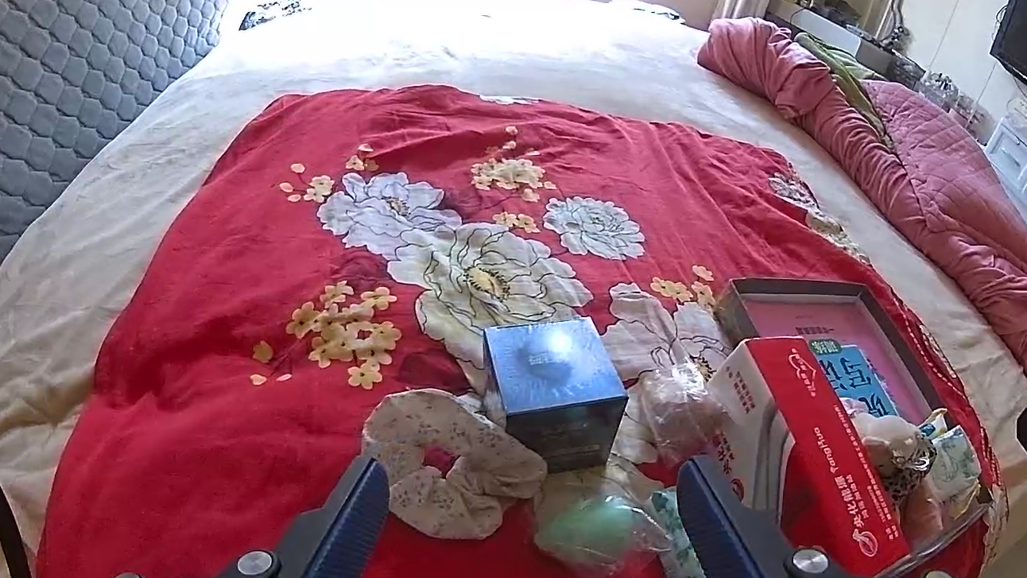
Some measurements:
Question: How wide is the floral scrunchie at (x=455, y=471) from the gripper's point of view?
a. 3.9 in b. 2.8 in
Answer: a. 3.9 in

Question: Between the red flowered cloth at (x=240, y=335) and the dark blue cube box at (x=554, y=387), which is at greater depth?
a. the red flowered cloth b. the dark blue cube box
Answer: a. the red flowered cloth

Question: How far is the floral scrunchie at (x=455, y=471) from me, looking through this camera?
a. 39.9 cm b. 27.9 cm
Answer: b. 27.9 cm

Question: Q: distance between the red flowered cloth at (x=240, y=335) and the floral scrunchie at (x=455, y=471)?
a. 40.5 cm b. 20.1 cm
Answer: b. 20.1 cm

